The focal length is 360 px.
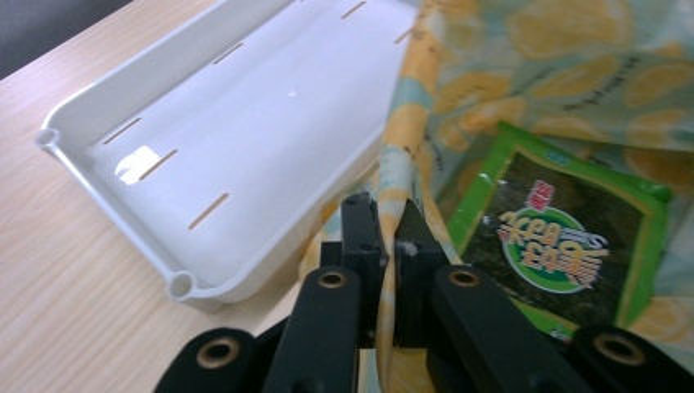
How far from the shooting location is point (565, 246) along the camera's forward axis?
0.197 metres

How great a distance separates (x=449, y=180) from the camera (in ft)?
0.716

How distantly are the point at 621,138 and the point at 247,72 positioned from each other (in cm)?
27.9

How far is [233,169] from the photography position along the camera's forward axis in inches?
10.32

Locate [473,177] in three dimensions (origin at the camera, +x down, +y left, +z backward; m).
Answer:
(-0.012, -0.078, -0.219)

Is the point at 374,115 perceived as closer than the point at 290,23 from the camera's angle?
Yes

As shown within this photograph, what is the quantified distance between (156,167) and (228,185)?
0.203 ft

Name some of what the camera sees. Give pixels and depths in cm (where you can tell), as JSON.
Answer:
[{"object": "packet", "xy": [555, 238], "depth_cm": 19.9}, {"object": "cloth", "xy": [555, 49]}]

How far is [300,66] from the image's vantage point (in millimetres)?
312

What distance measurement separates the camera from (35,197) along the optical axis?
10.49 inches

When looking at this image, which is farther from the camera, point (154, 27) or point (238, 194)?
point (154, 27)

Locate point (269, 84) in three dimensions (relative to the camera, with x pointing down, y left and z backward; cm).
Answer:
(-9.6, 6.7, -30.3)

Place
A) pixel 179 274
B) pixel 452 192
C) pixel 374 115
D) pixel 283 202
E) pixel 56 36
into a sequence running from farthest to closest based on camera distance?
1. pixel 56 36
2. pixel 374 115
3. pixel 283 202
4. pixel 452 192
5. pixel 179 274

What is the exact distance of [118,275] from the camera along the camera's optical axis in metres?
0.231

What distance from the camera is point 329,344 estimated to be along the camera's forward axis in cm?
5.5

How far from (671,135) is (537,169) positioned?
6.8 cm

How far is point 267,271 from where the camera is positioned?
8.11 inches

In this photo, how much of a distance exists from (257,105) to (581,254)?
24.9 centimetres
